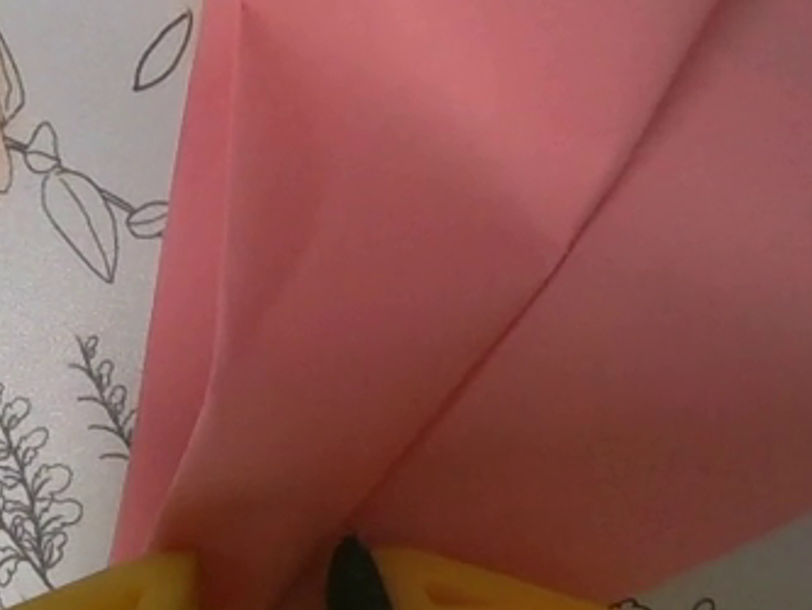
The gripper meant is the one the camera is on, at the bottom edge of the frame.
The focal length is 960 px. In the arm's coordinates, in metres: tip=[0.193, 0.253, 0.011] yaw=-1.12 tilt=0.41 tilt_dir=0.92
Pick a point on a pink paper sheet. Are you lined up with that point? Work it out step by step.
Pink paper sheet: pixel (610, 186)
Spot straight below the gripper: (285, 591)
Error right in the image: about 0.030 m
Error up in the image: about 0.039 m
Image right, in the arm's axes = (cos(yaw), sin(yaw)) = (cos(-1.12), sin(-1.12)) = (0.436, -0.900)
Image up, in the arm's axes = (-sin(yaw), cos(yaw)) = (0.900, 0.436)
Move = error right * image right + error up * image up = 0.030 * (0.436, -0.900) + 0.039 * (0.900, 0.436) = (0.048, -0.010) m
New position = tip + move = (0.193, 0.253) + (0.048, -0.010) = (0.241, 0.243) m
Length of the move = sqrt(0.048^2 + (-0.010)^2) = 0.049 m
Lined up (within 0.02 m)? 0.049 >= 0.02, so no
